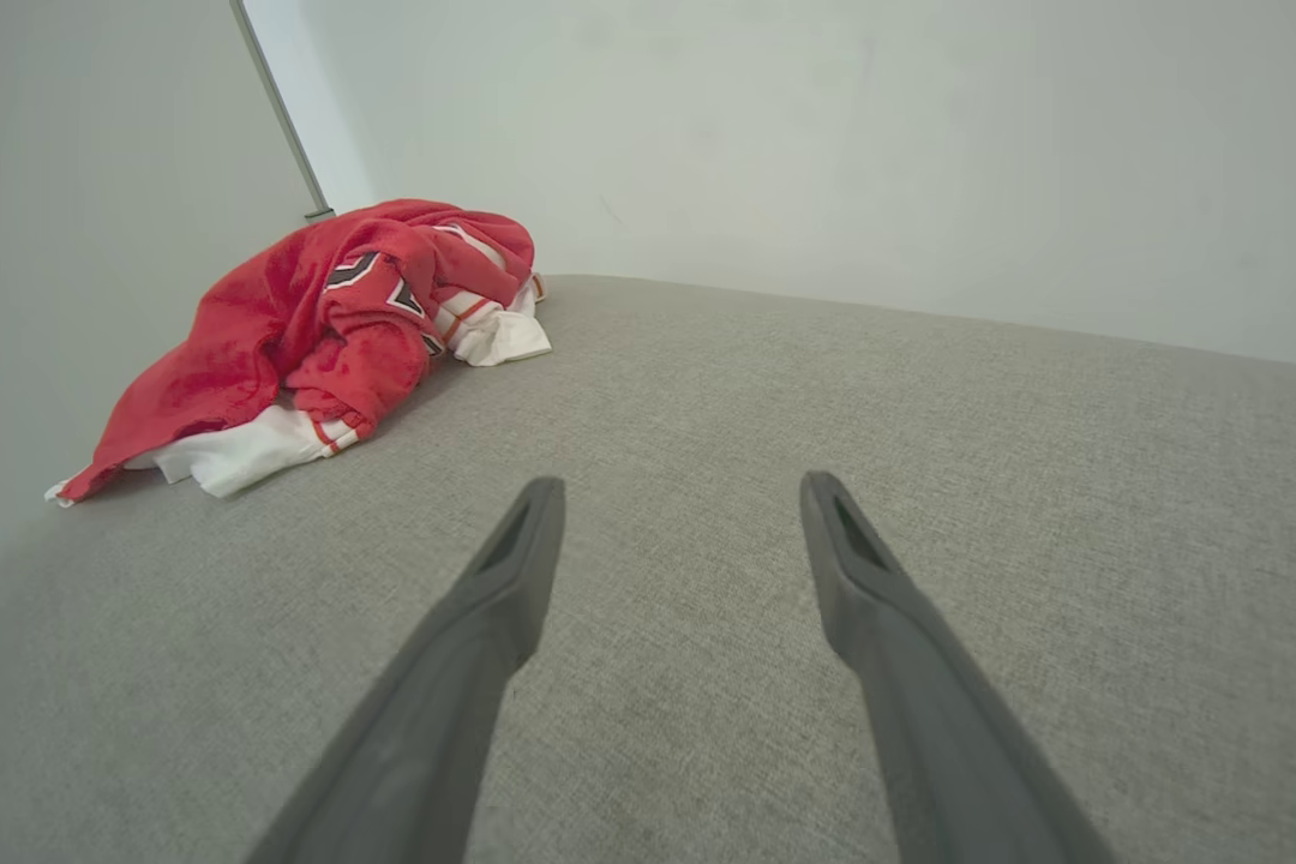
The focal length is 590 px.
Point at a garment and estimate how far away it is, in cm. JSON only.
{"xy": [297, 325], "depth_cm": 33.2}
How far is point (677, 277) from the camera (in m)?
0.674
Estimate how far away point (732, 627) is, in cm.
16.8
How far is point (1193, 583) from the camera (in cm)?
15.5
